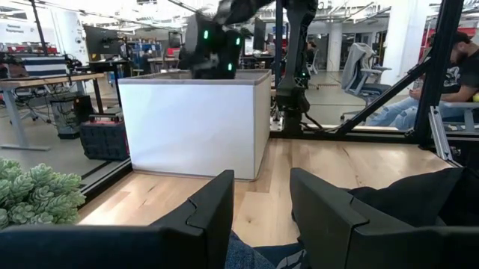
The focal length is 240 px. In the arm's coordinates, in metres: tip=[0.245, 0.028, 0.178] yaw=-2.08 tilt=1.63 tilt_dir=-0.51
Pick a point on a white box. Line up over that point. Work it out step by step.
White box: at (194, 119)
Where the gripper would land: below the image
Offset right in the image: about -0.106 m
Offset up in the image: about 0.374 m
Image right, in the arm's axes = (cos(yaw), sin(yaw)) = (cos(-2.08), sin(-2.08)) = (-0.487, -0.873)
Image up, in the arm's axes = (-sin(yaw), cos(yaw)) = (0.873, -0.487)
Move = offset right * image right + offset up * image up = -0.106 * (-0.487, -0.873) + 0.374 * (0.873, -0.487) = (0.378, -0.090) m
Target = tip + move = (0.245, 0.028) + (0.378, -0.090) = (0.623, -0.062) m
Length of the move = sqrt(0.378^2 + (-0.090)^2) = 0.389 m
Lined up before the move (within 0.02 m)? 0.389 >= 0.02, so no
